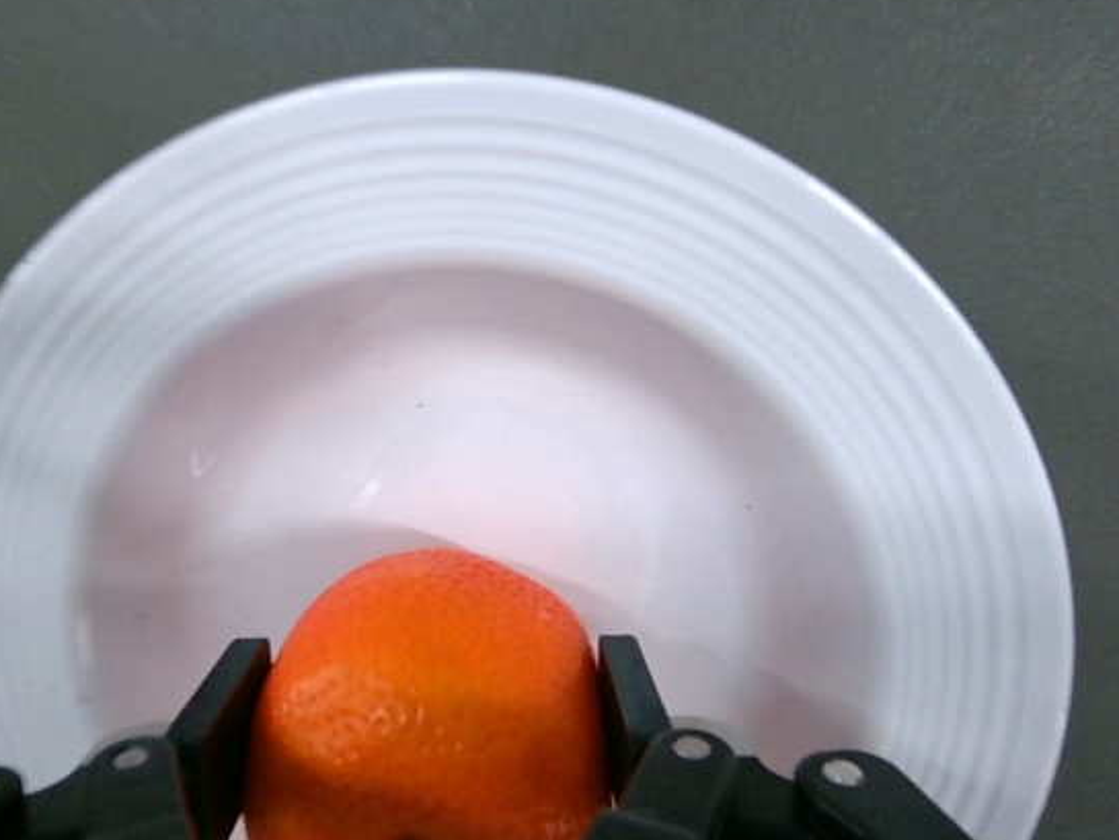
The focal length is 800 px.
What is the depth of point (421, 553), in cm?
15.4
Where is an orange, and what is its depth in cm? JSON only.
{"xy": [428, 719], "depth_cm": 12.3}
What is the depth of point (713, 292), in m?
0.14
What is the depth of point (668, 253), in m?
0.14
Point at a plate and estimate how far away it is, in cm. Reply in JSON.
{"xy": [504, 235], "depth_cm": 14.0}
